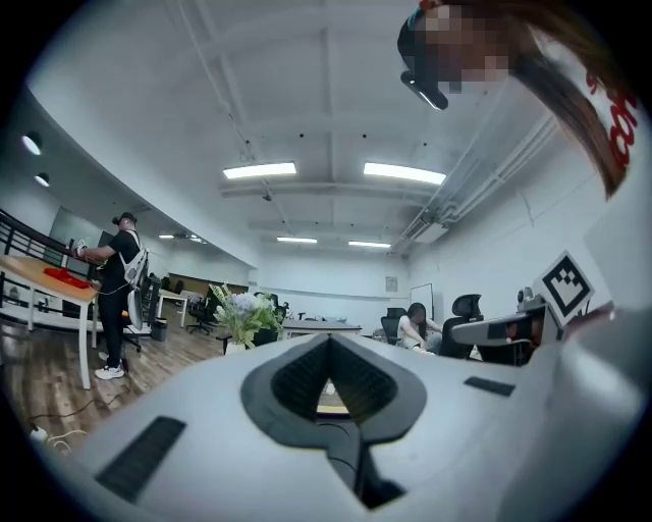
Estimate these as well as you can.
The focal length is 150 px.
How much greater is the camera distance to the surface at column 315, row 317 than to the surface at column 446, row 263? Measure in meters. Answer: 1.31m.
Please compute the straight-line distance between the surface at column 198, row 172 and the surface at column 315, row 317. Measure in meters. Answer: 4.79m.
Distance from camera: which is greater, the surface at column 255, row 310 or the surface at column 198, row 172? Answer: The surface at column 198, row 172.
